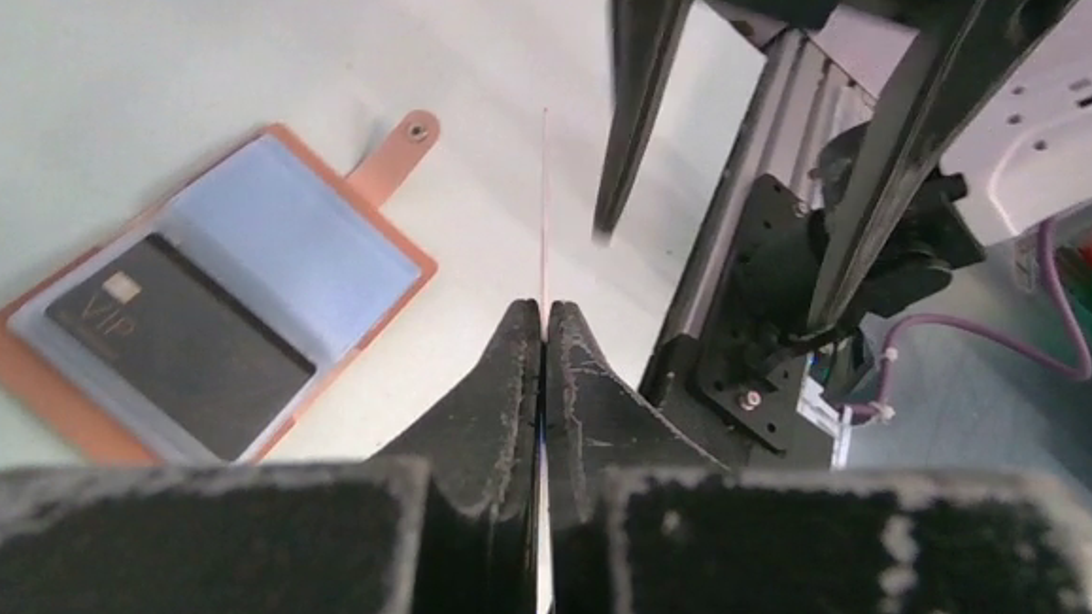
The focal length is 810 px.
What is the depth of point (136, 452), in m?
0.283
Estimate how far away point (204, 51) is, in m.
0.385
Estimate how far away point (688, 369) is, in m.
0.450
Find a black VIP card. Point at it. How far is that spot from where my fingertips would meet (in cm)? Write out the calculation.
Where the fingertips would meet: at (545, 317), depth ≈ 14.9 cm
Black VIP card: at (152, 316), depth ≈ 30.1 cm
Ahead = object depth - fingertip depth = 30.1 - 14.9 = 15.2 cm
Right of the fingertips ≈ -14.8 cm
Down from the fingertips ≈ 1.8 cm
Distance = √(ahead² + right² + down²) = √(15.2² + (-14.8)² + 1.8²) = 21.3 cm
